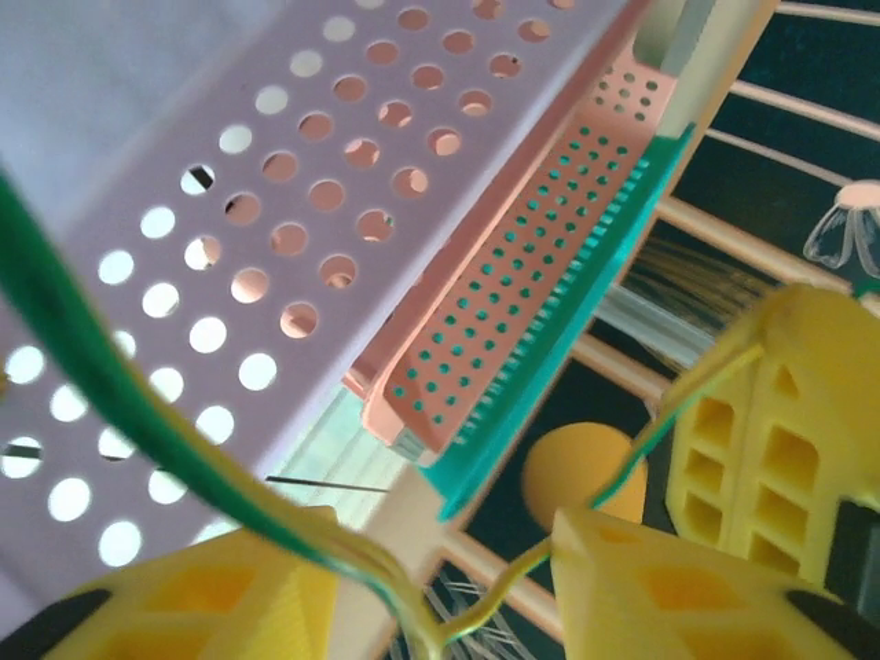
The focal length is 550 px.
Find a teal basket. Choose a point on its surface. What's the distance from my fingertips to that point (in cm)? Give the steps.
Where the fingertips would meet: at (445, 531), depth ≈ 9.4 cm
Teal basket: at (512, 395), depth ≈ 35.8 cm
Ahead = object depth − fingertip depth = 35.8 − 9.4 = 26.4 cm
Right of the fingertips ≈ 4.8 cm
Down from the fingertips ≈ 0.7 cm
Straight-line distance = √(ahead² + right² + down²) = √(26.4² + 4.8² + 0.7²) = 26.8 cm
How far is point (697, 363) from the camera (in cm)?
11.8
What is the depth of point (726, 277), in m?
0.642
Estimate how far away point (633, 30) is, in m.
0.182
